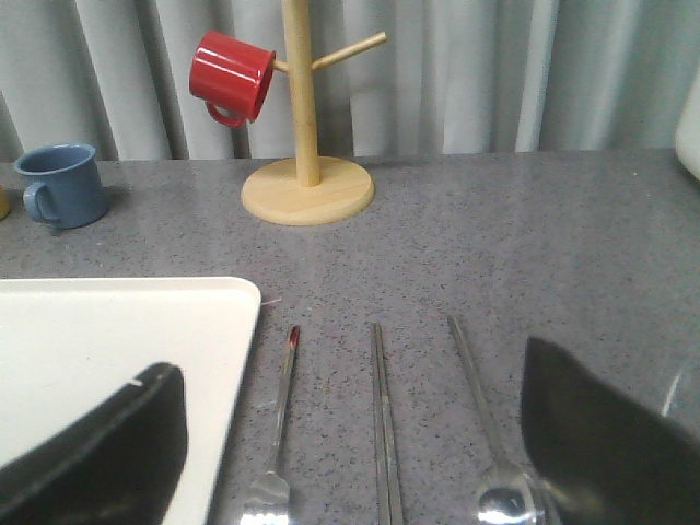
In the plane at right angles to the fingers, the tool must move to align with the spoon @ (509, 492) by 86 millimetres right and 161 millimetres down.
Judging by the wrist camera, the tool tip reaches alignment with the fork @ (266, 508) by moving down.
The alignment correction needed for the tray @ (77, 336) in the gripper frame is 212 millimetres left and 138 millimetres down.
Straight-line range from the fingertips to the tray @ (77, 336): 368 millimetres.
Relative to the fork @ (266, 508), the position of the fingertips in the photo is higher.
